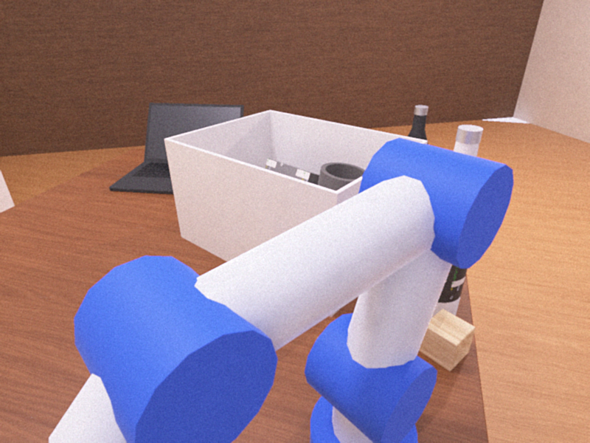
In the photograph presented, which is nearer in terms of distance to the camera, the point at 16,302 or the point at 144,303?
the point at 144,303

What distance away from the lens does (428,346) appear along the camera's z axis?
21.50 inches

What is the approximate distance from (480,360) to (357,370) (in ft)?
4.696

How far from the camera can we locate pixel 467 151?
503 millimetres

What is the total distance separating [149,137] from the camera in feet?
4.073

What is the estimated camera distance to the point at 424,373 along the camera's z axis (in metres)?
0.349

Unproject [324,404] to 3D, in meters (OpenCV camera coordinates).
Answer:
(0.035, 0.213, 0.450)

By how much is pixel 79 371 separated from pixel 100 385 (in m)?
0.395

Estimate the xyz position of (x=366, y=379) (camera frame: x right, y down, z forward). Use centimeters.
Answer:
(6.4, 14.2, 34.7)

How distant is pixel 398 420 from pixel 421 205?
0.197m

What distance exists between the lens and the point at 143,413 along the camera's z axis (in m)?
0.180

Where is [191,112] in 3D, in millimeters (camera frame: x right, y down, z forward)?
(-330, -346, 1230)

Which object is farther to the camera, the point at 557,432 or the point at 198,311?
the point at 557,432

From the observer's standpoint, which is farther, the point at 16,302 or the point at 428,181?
the point at 16,302

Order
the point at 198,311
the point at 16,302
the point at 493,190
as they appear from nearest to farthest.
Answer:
the point at 198,311, the point at 493,190, the point at 16,302

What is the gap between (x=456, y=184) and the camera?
289mm

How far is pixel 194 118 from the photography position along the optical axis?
48.34 inches

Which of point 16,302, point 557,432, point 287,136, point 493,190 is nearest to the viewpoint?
point 493,190

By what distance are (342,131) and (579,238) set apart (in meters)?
2.244

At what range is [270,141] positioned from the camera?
3.190 feet

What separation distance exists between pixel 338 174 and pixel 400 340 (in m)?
0.476

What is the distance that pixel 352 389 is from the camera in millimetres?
352

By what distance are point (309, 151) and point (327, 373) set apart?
620 mm
